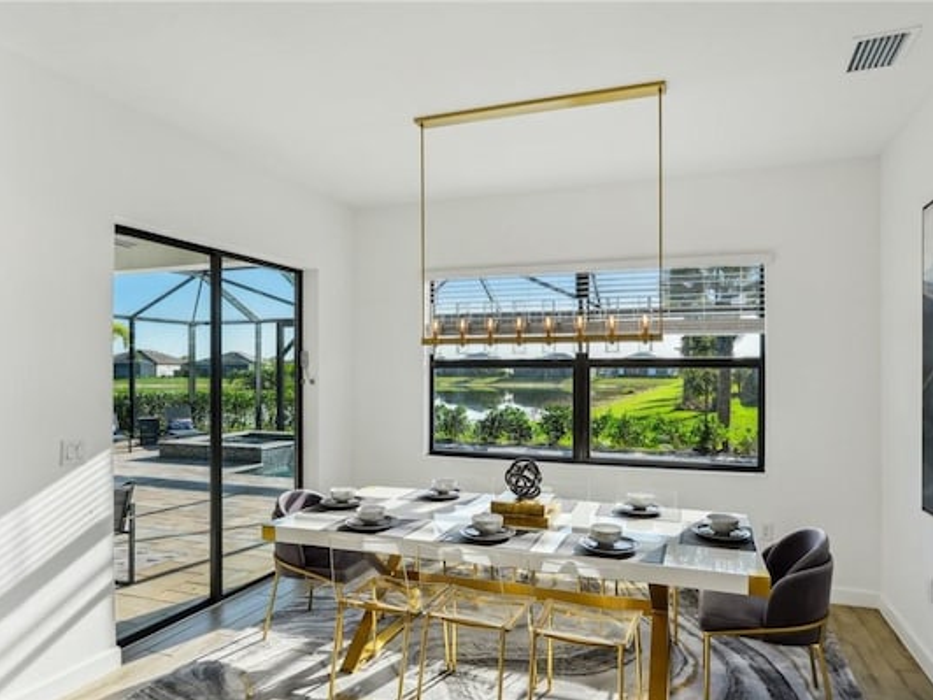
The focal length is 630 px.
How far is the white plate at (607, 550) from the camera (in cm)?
253.3
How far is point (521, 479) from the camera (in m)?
3.100
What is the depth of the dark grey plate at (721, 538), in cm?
271.7
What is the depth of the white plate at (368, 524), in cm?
289.5
